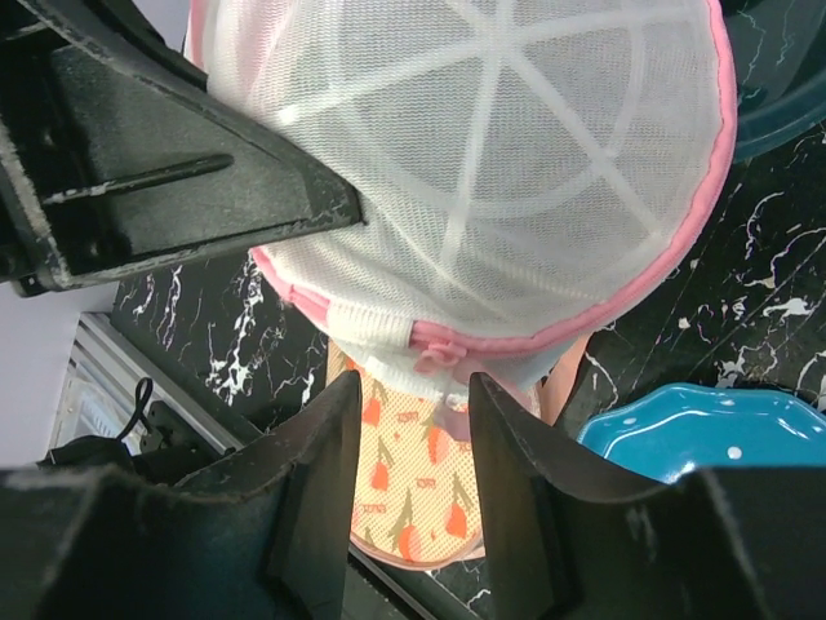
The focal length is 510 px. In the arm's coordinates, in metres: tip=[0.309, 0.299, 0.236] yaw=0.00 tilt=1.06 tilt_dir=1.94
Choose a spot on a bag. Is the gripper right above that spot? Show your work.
Bag: pixel (491, 168)
Spot straight below the gripper: (421, 380)
Error right in the image ≈ 0.029 m
Error up in the image ≈ 0.057 m
Image right, in the arm's axes = (cos(yaw), sin(yaw)) = (cos(0.00), sin(0.00)) = (1.000, 0.000)
Image up, in the arm's axes = (-sin(yaw), cos(yaw)) = (0.000, 1.000)
Move = error right × image right + error up × image up = 0.029 × (1.000, 0.000) + 0.057 × (0.000, 1.000) = (0.029, 0.057) m
Target = tip + move = (0.309, 0.299) + (0.029, 0.057) = (0.338, 0.356) m
Length of the move = √(0.029² + 0.057²) = 0.064 m
Lined up (within 0.02 m)? 0.064 ≥ 0.02, so no
